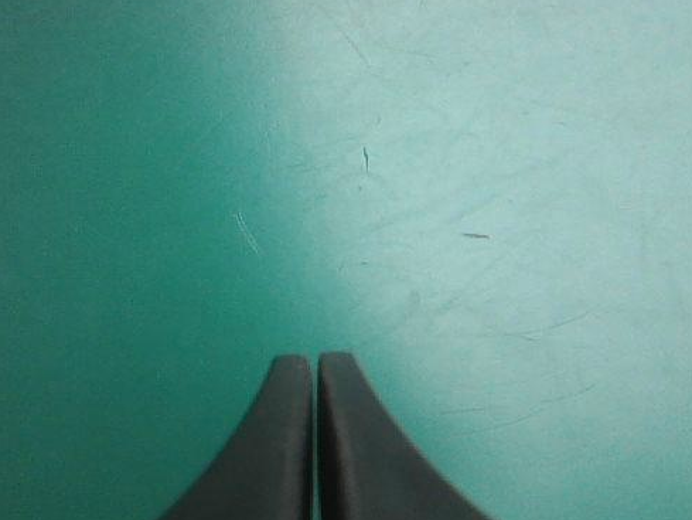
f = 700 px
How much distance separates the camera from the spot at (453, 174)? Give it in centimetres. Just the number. 26.8
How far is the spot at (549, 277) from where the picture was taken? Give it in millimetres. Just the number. 263
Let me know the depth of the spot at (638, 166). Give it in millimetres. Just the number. 267
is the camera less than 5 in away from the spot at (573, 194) no
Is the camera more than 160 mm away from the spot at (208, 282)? yes
